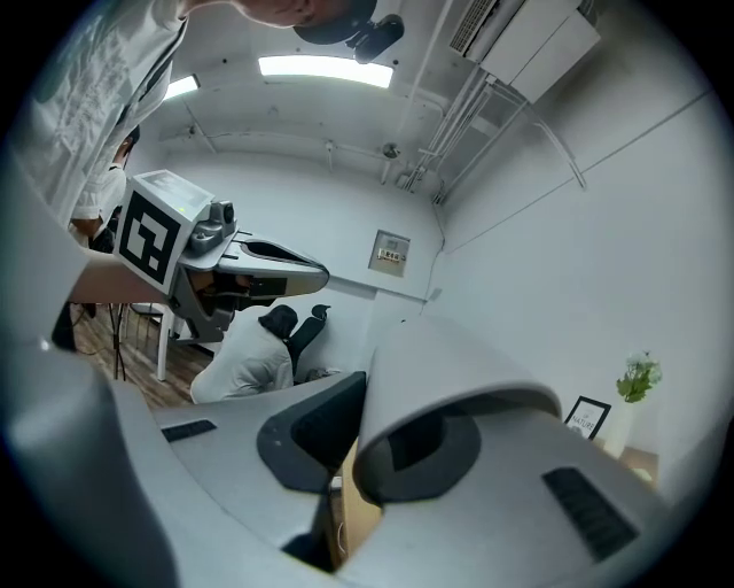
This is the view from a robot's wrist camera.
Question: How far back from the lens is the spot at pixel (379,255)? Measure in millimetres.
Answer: Around 2260 mm.

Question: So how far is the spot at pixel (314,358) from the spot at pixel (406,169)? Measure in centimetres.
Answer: They're about 284.2 cm apart.

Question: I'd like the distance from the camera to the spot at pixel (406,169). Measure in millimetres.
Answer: 2107 mm.

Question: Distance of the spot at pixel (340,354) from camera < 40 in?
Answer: No.

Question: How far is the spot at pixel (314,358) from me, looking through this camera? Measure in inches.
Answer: The camera is 81.3 in from the spot at pixel (314,358).

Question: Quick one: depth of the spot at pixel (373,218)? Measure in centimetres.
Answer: Approximately 229.6 cm.

